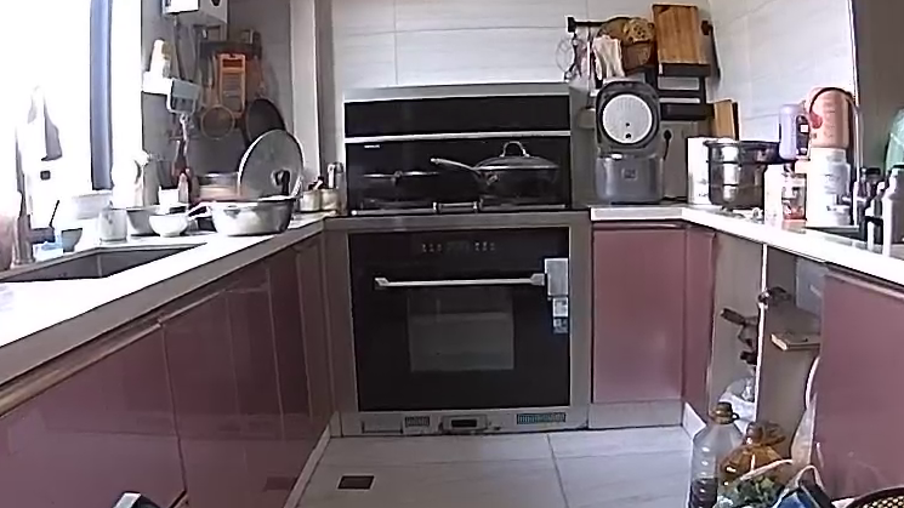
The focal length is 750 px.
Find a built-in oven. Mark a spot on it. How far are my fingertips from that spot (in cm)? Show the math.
Where the fingertips would meet: pixel (468, 481), depth ≈ 13.1 cm
Built-in oven: pixel (471, 309), depth ≈ 257.2 cm
Ahead = object depth - fingertip depth = 257.2 - 13.1 = 244.1 cm
Right of the fingertips ≈ 0.5 cm
Down from the fingertips ≈ 4.4 cm
Total distance = sqrt(ahead^2 + right^2 + down^2) = sqrt(244.1^2 + 0.5^2 + 4.4^2) = 244.1 cm
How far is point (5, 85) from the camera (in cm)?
167.3
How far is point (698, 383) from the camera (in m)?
2.465
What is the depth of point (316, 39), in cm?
288.3
